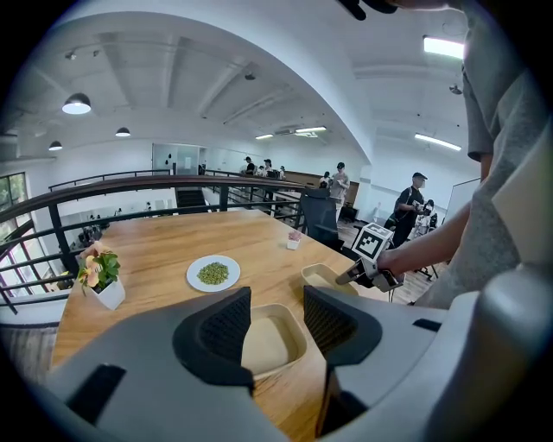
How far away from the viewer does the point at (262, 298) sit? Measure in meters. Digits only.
0.31
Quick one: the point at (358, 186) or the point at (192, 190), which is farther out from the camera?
point at (192, 190)
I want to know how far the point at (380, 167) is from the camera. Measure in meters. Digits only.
3.48
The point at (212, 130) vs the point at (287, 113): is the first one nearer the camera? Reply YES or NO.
NO.
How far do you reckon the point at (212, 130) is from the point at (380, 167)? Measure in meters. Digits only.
6.84
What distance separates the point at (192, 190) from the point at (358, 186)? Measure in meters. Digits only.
6.56
